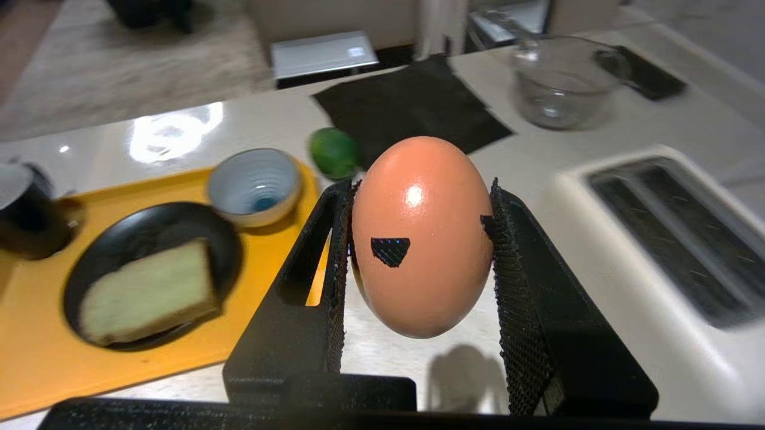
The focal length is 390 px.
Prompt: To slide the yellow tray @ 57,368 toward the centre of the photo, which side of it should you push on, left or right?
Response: left

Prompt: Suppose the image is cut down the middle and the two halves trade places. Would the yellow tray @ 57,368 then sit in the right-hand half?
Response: yes

